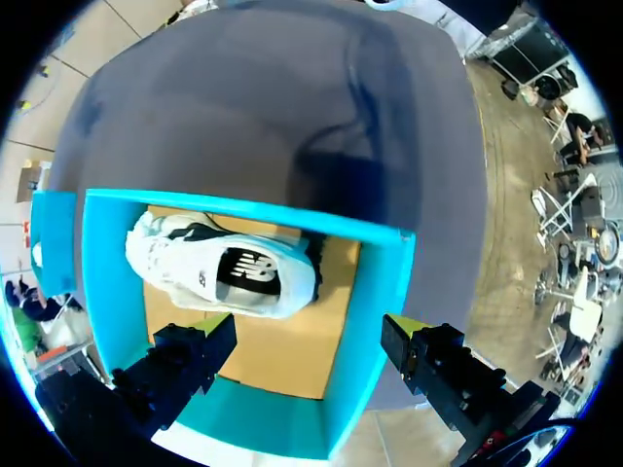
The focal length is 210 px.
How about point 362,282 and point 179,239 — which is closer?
point 179,239

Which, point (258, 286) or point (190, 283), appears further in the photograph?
point (258, 286)

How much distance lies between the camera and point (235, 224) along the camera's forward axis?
273 mm

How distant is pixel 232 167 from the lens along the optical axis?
0.274 m

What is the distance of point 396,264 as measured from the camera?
145mm

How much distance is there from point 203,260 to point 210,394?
0.800ft

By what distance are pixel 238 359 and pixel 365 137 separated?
39.6 cm

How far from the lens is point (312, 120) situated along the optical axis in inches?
10.59

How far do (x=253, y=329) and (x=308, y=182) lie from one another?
22.5 cm

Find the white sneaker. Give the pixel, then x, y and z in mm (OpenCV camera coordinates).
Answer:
[225,277], at (-102, 48, 231)

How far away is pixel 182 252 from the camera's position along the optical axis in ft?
0.598

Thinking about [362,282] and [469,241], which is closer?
[362,282]

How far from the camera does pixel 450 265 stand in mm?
270

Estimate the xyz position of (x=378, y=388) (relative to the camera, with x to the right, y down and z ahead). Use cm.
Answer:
(12.0, 26.3, 27.5)

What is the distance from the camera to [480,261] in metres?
0.269

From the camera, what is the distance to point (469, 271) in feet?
0.884

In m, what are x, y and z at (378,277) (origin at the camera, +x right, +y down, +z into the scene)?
(0.064, 0.037, 0.182)

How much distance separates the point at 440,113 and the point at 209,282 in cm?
43.0
